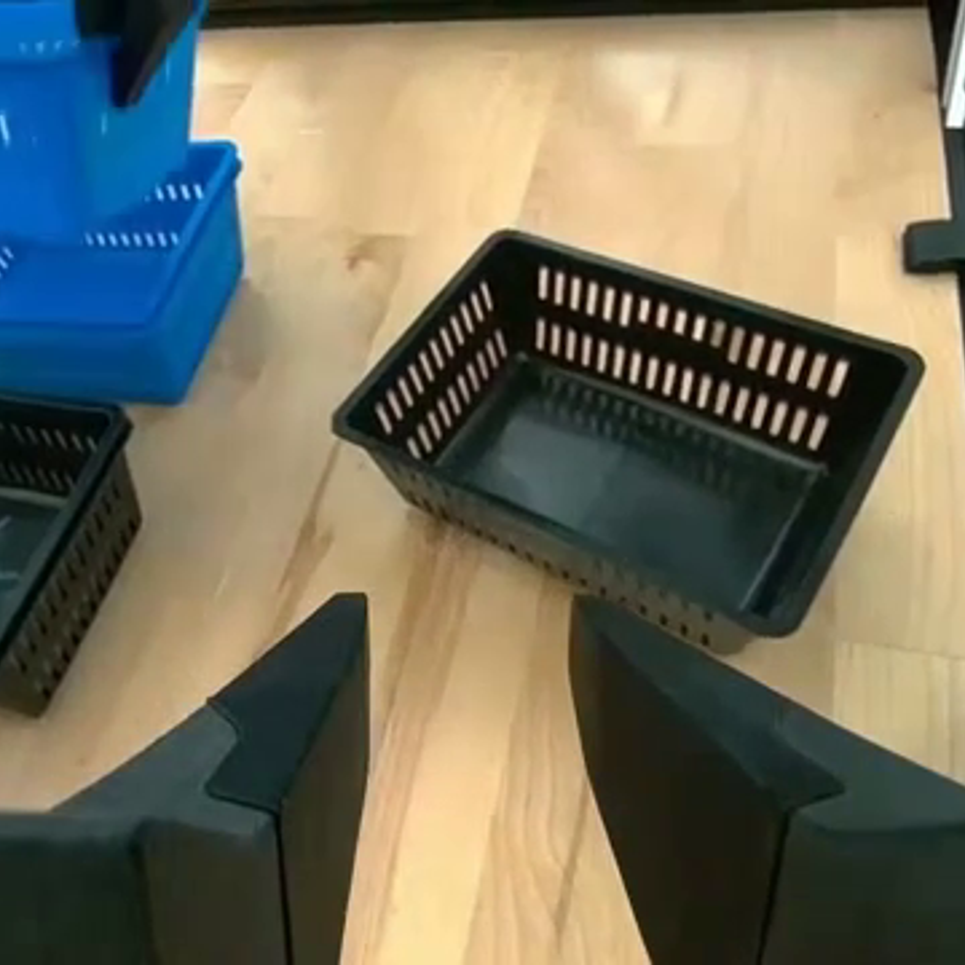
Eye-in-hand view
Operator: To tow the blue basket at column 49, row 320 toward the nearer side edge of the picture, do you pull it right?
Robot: No
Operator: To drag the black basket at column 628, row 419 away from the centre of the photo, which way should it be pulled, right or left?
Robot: Right
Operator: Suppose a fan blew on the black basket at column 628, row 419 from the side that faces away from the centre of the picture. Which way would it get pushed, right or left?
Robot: Left
